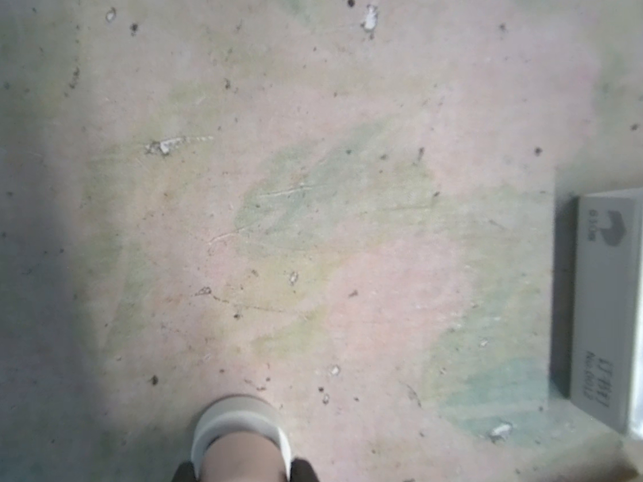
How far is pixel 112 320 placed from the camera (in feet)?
0.310

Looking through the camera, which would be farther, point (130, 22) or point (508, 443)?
point (508, 443)

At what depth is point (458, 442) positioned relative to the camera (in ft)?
0.397

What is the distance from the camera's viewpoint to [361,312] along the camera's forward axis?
0.355ft

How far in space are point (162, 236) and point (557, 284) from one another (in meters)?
0.105

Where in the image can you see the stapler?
(239, 430)

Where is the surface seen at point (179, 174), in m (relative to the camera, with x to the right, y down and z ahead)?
(-0.036, -0.015, 0.092)

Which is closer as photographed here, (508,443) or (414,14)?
(414,14)

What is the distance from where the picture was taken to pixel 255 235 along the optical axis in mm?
99

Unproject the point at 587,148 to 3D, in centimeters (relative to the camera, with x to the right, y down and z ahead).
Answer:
(6.3, -2.1, 11.2)

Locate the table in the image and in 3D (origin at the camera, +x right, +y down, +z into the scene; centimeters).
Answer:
(242, 177), at (-2.1, -1.5, 9.6)

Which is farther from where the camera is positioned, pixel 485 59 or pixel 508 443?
pixel 508 443

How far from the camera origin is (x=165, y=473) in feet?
0.344

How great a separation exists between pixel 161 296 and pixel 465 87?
0.295ft

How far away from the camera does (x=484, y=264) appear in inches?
4.44

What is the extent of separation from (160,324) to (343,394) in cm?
5.4

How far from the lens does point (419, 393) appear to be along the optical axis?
11.6cm

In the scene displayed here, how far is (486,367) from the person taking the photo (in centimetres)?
11.8

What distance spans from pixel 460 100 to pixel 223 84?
0.190ft
